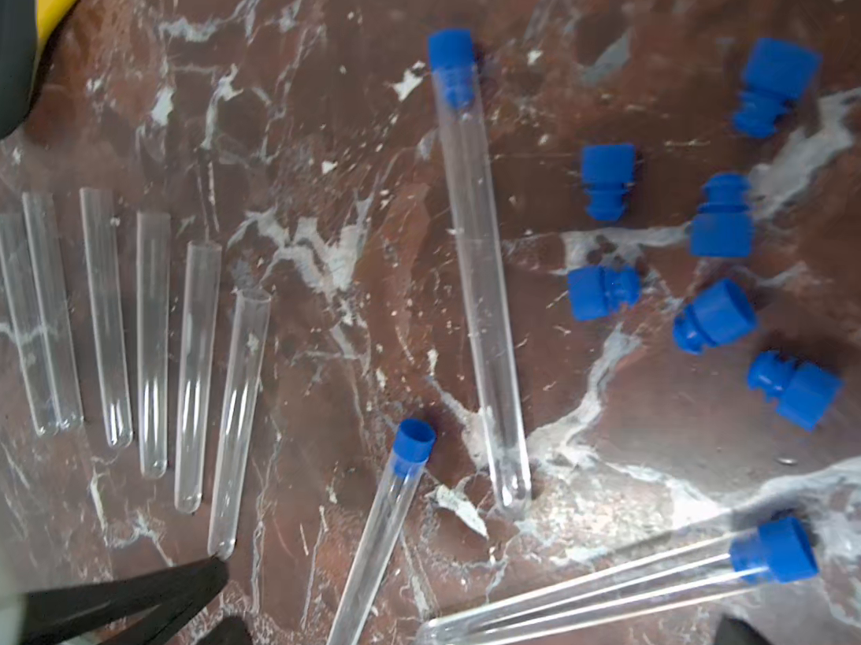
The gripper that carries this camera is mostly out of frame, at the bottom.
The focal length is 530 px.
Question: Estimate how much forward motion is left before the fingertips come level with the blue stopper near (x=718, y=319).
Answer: 71 millimeters

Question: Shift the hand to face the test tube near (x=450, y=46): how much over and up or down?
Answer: 11 millimeters left, 89 millimeters up

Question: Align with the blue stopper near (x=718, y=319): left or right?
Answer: right

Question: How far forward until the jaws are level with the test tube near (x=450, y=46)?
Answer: 135 millimeters

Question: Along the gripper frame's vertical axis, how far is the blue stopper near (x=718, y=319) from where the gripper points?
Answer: 26 millimeters up

